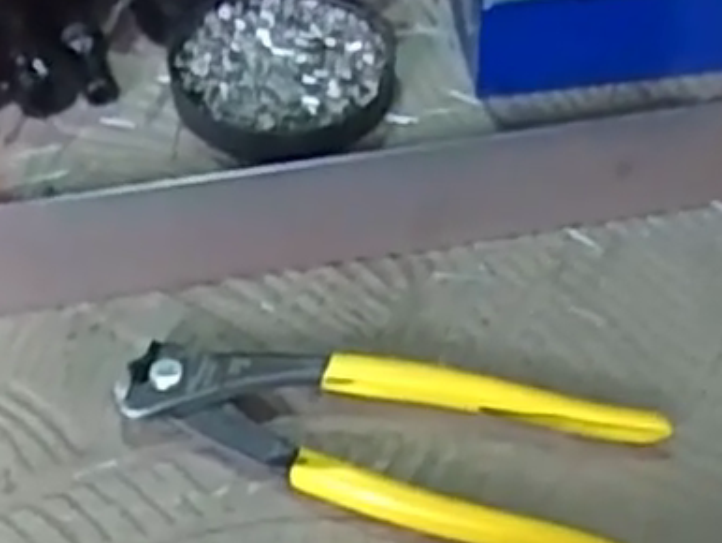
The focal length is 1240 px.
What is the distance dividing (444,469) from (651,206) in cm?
13.1

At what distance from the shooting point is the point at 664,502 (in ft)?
1.207

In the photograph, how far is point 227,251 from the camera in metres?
0.424

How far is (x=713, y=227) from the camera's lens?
0.441 meters

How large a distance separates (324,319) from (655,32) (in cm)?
17.9

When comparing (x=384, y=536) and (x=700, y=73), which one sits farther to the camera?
(x=700, y=73)

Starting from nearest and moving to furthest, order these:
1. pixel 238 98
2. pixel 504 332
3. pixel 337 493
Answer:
pixel 337 493 < pixel 504 332 < pixel 238 98

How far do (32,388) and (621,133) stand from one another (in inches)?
8.46

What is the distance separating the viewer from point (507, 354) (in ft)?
1.334

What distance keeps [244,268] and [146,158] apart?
70 millimetres

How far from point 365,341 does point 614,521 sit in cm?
10.0

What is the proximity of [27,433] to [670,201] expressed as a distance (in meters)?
0.234

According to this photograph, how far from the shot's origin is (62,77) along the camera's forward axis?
479 millimetres

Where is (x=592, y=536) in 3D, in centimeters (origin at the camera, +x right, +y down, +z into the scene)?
(6.7, 7.6, 35.7)

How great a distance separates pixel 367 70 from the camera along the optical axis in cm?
48.0

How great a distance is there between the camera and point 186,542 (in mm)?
364

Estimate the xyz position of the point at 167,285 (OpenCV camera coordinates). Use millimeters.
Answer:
(-65, 5, 423)

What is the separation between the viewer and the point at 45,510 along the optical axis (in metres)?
0.371

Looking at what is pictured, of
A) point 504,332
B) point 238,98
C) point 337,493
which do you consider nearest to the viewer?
point 337,493

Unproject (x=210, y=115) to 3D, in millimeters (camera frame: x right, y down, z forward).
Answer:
(-56, -58, 465)

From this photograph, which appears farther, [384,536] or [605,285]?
[605,285]

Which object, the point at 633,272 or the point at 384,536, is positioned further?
the point at 633,272

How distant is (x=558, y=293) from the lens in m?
0.423
